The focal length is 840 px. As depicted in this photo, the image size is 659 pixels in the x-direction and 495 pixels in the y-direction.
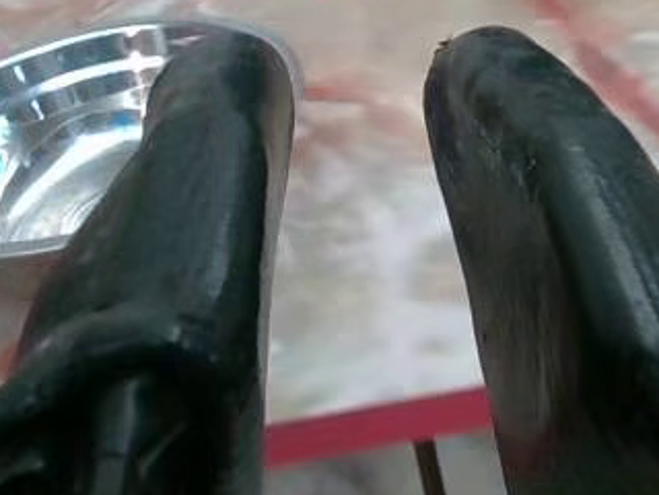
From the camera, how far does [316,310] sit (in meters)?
0.26

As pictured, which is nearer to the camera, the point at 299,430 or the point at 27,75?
the point at 299,430

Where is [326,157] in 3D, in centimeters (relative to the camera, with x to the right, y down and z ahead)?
(-0.1, -3.6, 32.6)

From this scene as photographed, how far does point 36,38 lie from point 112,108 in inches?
6.40

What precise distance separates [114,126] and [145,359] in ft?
0.93

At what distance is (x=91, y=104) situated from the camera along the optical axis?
33.4cm

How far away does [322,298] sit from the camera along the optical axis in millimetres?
268

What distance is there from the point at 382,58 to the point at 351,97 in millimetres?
39

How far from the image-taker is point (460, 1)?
1.399 feet

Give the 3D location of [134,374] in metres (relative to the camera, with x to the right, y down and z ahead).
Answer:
(-0.017, 0.011, 0.071)

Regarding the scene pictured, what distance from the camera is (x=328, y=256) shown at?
28.3cm

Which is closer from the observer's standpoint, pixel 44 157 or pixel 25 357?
pixel 25 357

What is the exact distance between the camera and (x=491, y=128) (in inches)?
3.06

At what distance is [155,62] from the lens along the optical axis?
0.34 metres

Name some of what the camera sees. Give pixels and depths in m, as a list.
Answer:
- bowl [38,151]: 0.324 m

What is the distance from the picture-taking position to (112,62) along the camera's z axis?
13.15 inches

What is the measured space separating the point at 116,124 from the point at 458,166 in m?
0.27

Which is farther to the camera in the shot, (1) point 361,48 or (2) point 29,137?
(1) point 361,48
